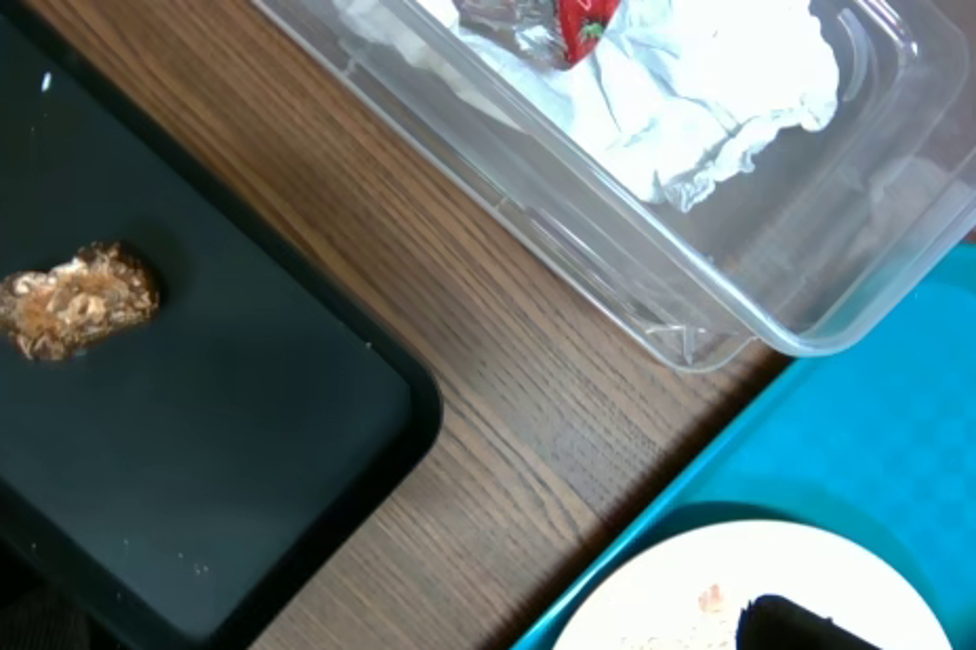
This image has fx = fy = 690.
Which way does the small brown food scrap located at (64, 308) need to move, left or right, to be horizontally centred in the photo?
Options: left | right
Answer: right
Say left or right: where is the gripper relative to the black tray located at (152, 474) in the picture?
Options: right | left
Answer: right
Imagine someone sliding the small brown food scrap over to the plate located at (653, 623). Right or left, in the image?
Options: right | left
Answer: right
Would a 40 cm advance along the gripper axis leave the fingertips short of the level of the black tray located at (152, 474)?
Options: Yes | No
Answer: No
